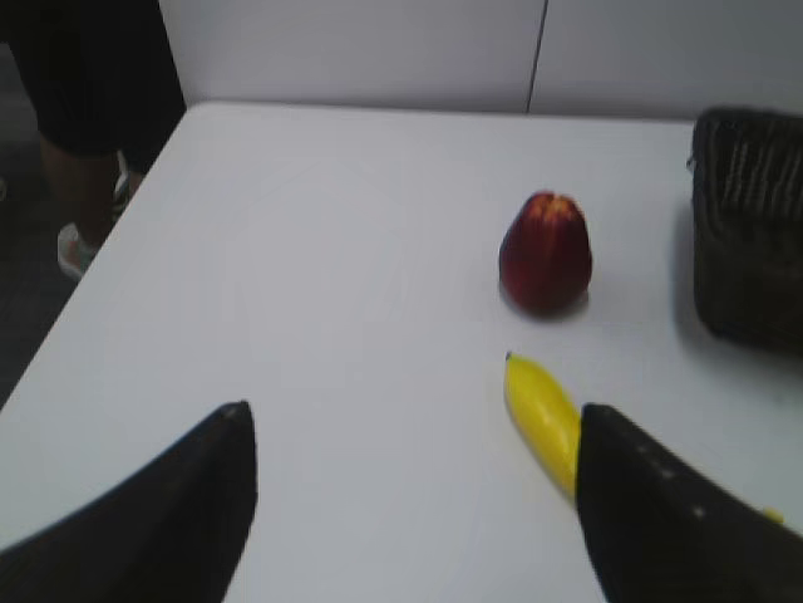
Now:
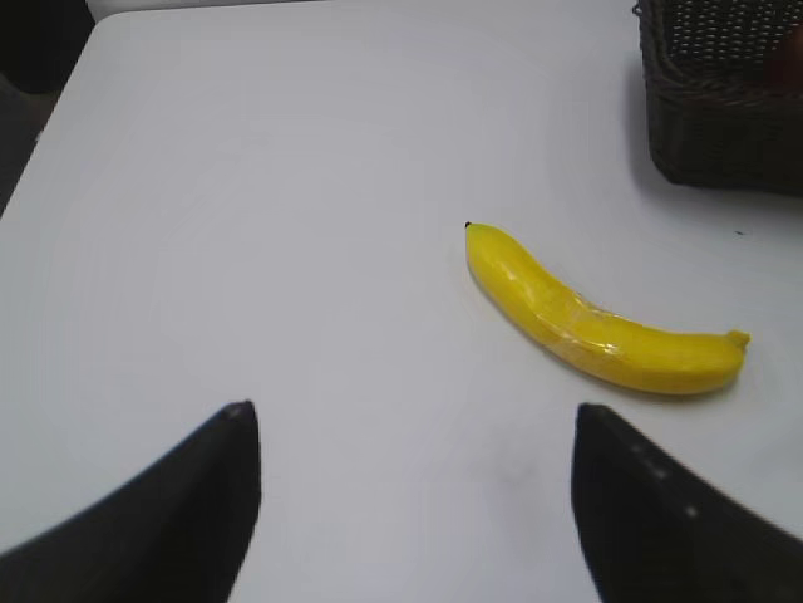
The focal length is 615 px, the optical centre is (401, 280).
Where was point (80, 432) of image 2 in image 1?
hidden
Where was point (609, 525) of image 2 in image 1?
on the gripper
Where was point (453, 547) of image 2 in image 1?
out of view
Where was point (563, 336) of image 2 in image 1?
hidden
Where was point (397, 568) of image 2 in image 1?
out of view
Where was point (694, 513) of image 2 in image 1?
on the gripper
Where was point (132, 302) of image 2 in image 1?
hidden
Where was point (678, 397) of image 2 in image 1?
out of view
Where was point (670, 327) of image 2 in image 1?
hidden
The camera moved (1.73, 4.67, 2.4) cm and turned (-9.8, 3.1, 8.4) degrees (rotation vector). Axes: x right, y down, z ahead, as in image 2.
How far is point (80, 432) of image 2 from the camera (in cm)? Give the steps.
In image 1: hidden, so can't triangulate
Depth by eye: about 35.4 cm
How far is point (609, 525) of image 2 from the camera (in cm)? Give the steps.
In image 1: it moves with the camera, so can't triangulate
Depth by eye: about 10.0 cm
